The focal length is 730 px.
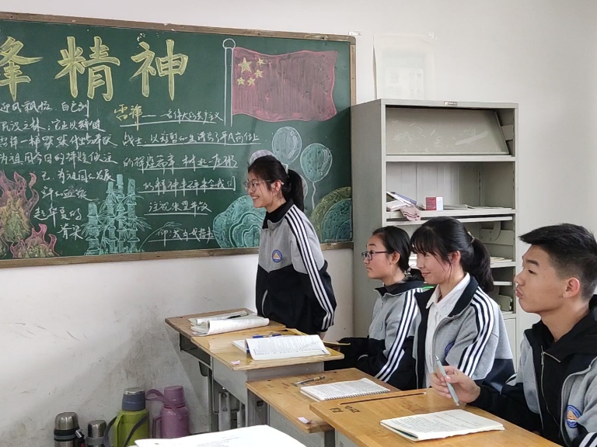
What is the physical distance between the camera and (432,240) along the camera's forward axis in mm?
2600

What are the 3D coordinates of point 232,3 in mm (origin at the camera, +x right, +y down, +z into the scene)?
(-363, -1204, 4020)

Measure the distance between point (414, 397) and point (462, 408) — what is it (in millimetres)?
164

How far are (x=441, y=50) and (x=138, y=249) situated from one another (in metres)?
2.18

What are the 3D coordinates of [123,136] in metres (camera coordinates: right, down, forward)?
(-0.90, -0.45, 3.83)

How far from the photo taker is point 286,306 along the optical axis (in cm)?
356

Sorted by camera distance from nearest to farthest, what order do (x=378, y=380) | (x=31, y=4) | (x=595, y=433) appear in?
(x=595, y=433) < (x=378, y=380) < (x=31, y=4)

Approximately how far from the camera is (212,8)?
3.98m

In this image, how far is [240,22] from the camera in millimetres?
4043

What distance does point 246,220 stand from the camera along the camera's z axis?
13.4 ft

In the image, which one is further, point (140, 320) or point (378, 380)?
point (140, 320)

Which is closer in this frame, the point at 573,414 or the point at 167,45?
the point at 573,414

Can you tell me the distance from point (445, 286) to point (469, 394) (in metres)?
0.49

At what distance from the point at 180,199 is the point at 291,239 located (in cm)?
77

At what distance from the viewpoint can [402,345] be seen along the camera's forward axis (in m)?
2.84

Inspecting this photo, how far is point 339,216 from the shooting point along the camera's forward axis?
167 inches

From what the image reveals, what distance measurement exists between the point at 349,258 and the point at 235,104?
1.11 m

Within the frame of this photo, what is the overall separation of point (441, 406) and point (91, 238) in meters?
2.24

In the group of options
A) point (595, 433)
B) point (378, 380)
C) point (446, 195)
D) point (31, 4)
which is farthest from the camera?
point (446, 195)

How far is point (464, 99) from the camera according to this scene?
4534mm

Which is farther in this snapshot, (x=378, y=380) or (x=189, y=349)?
(x=189, y=349)

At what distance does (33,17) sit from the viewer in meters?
3.63

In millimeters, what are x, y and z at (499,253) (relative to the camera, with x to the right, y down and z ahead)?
(1207, 180, 4372)
